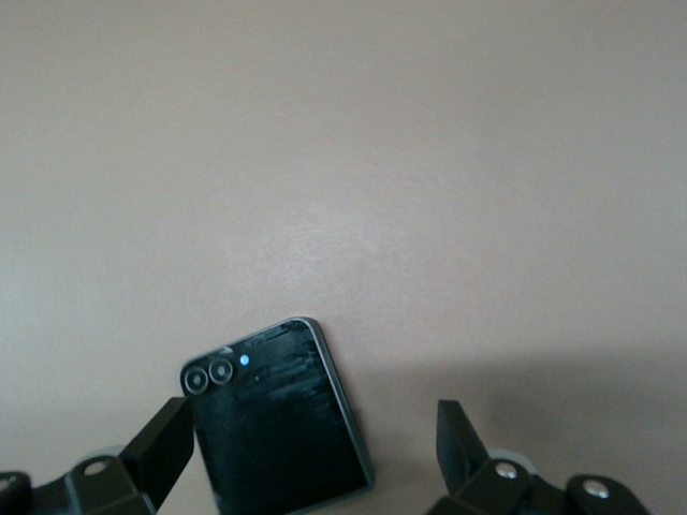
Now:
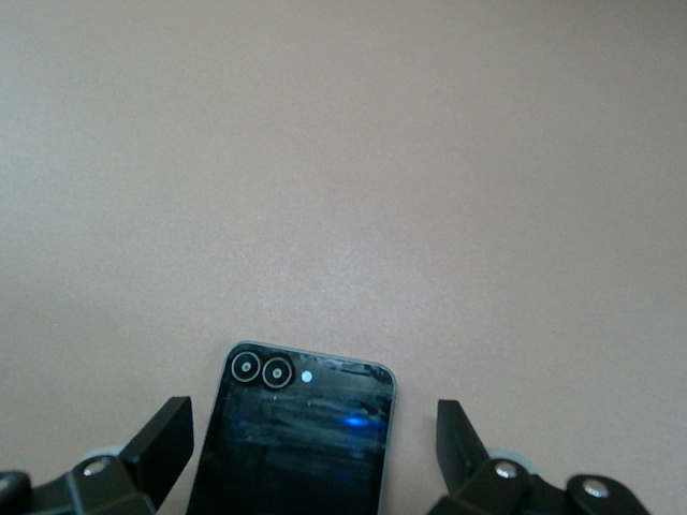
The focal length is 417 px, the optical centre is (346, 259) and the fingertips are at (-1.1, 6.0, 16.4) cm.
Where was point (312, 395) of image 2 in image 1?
[256, 371]
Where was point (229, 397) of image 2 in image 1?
[198, 408]
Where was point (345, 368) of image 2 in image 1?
[268, 337]
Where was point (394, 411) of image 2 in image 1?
[324, 349]
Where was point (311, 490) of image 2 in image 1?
[293, 440]
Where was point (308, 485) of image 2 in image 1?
[287, 435]
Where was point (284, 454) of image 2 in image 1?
[259, 423]
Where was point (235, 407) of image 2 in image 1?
[207, 413]
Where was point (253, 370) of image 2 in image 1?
[203, 379]
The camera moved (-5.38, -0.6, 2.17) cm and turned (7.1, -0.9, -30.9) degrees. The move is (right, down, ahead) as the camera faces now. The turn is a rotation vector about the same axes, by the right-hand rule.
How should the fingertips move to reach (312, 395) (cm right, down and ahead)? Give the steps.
In image 1: (256, 371)
Lens distortion: small
Without the rotation = (256, 371) rotated by (-7.1, 0.9, 30.9) degrees = (200, 362)
Disparity in x = 200 − 312 = -112 px
Pixels from centre = 200 − 346 = -146 px
Depth = (focal length × move right − pixels from centre × move ahead) / disparity = (417 × (-5.38) − (-146) × 2.17) / (-112) = (-2243.46 − (-316.82)) / (-112) = -1926.64 / (-112) = 17.2 cm
Right of the camera = (x − centre x) × depth / focal length = (312 − 346) × 17.2 / 417 = -1.4 cm
Down from the camera = (y − centre y) × depth / focal length = (395 − 259) × 17.2 / 417 = 5.6 cm
Offset = (right, down, depth) − fingertips = (-1.4, 5.6, 17.2) − (-1.1, 6.0, 16.4) = (-0.3, -0.4, 0.8) cm
Between the fingers? maybe
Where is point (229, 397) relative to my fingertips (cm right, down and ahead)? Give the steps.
In image 1: (198, 408)
Lens distortion: small
Without the rotation = (198, 408) rotated by (-7.1, 0.9, 30.9) degrees = (128, 364)
Disparity in x = 128 − 229 = -101 px
Pixels from centre = 128 − 346 = -218 px
Depth = (focal length × move right − pixels from centre × move ahead) / disparity = (417 × (-5.38) − (-218) × 2.17) / (-101) = (-2243.46 − (-473.06)) / (-101) = -1770.4 / (-101) = 17.5 cm
Right of the camera = (x − centre x) × depth / focal length = (229 − 346) × 17.5 / 417 = -4.9 cm
Down from the camera = (y − centre y) × depth / focal length = (397 − 259) × 17.5 / 417 = 5.8 cm
Offset = (right, down, depth) − fingertips = (-4.9, 5.8, 17.5) − (-1.1, 6.0, 16.4) = (-3.8, -0.2, 1.1) cm
Between the fingers? maybe
